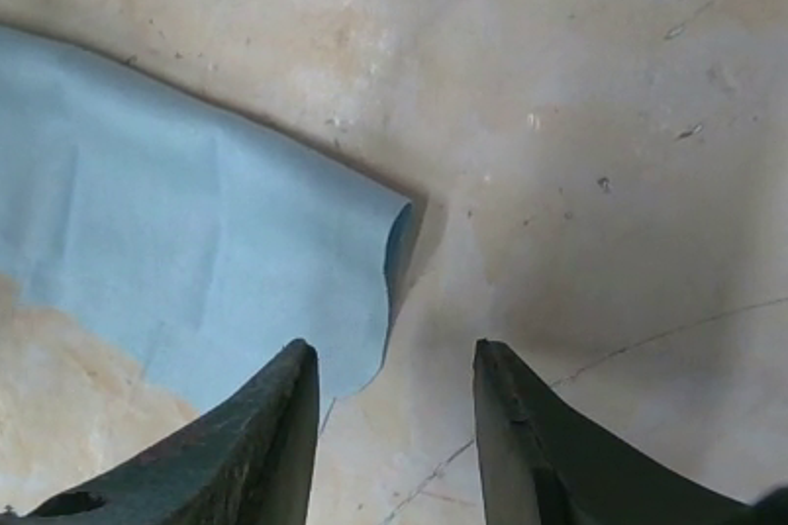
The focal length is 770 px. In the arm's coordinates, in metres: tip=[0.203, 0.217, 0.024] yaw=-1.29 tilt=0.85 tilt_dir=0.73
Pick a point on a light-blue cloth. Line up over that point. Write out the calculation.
Light-blue cloth: at (204, 241)
Spot straight below the gripper: (432, 336)
Gap right in the picture ≈ -0.056 m
Gap up in the picture ≈ 0.017 m
Picture right, in the arm's axes = (cos(yaw), sin(yaw)) = (cos(-1.29), sin(-1.29)) = (0.277, -0.961)
Picture up, in the arm's axes = (-sin(yaw), cos(yaw)) = (0.961, 0.277)
Move = gap right × picture right + gap up × picture up = -0.056 × (0.277, -0.961) + 0.017 × (0.961, 0.277) = (0.001, 0.059) m
Target = tip + move = (0.203, 0.217) + (0.001, 0.059) = (0.204, 0.276) m
Distance to move = √(0.001² + 0.059²) = 0.059 m
Lined up before moving (within 0.02 m)? 0.059 ≥ 0.02, so no
